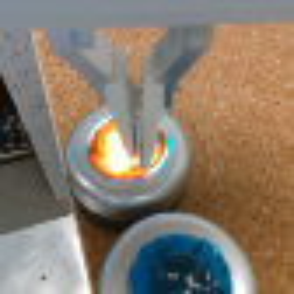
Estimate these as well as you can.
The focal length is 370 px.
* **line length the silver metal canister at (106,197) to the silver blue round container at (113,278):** 4.2 cm
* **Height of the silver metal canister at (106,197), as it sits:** 3.9 cm
